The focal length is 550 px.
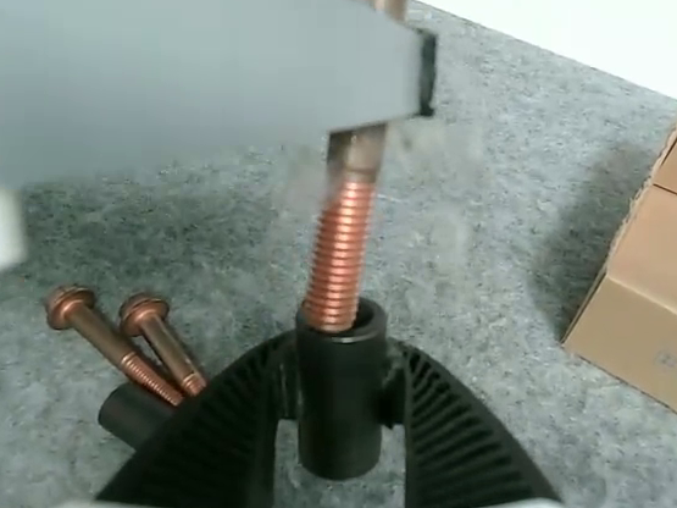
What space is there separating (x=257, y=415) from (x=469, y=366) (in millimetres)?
150

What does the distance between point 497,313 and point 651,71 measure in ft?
0.887

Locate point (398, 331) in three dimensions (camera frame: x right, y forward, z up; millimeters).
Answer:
(26, 240, -34)

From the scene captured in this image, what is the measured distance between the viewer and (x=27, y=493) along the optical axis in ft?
0.624

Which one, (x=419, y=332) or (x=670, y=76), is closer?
(x=419, y=332)

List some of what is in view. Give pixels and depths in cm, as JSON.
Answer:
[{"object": "black sleeve", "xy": [342, 414], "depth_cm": 11.0}, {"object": "loose sleeve", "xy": [122, 414], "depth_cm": 19.8}]

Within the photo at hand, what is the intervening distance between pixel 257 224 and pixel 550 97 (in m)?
0.239

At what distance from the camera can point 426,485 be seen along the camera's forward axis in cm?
8.4

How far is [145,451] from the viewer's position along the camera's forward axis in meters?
0.087

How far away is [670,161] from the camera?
30.6 cm

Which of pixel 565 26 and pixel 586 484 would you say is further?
pixel 565 26

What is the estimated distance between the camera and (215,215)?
28.3cm

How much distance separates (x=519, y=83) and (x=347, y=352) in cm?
34.8

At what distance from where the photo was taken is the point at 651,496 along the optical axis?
7.67 inches

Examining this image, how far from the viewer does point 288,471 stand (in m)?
0.197

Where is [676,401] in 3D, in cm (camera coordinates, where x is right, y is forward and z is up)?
(13.6, 21.7, -5.9)

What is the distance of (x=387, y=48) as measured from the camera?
7.2 centimetres

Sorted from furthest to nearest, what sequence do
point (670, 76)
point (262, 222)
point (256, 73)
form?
point (670, 76) → point (262, 222) → point (256, 73)
